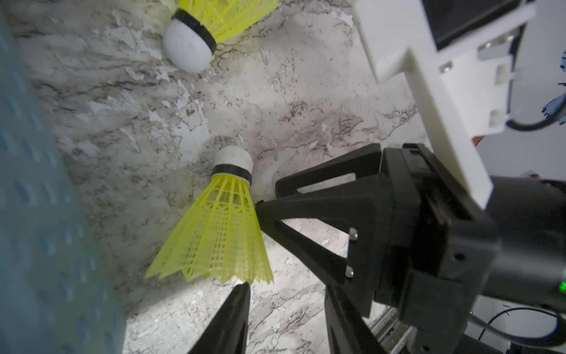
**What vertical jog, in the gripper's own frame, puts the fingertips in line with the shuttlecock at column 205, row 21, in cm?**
11 cm up.

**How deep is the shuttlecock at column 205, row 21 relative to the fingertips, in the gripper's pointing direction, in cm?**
8 cm.

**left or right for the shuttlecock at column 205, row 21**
Left.

